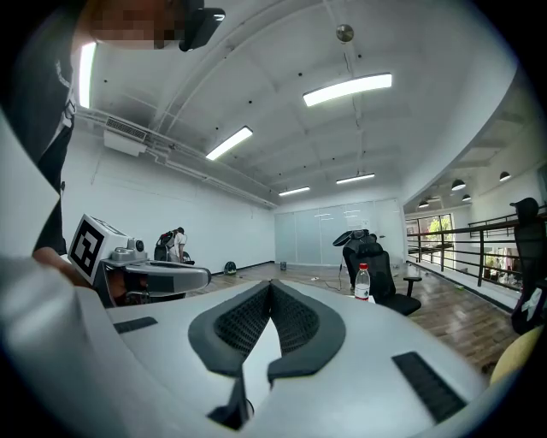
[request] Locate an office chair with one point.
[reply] column 376, row 257
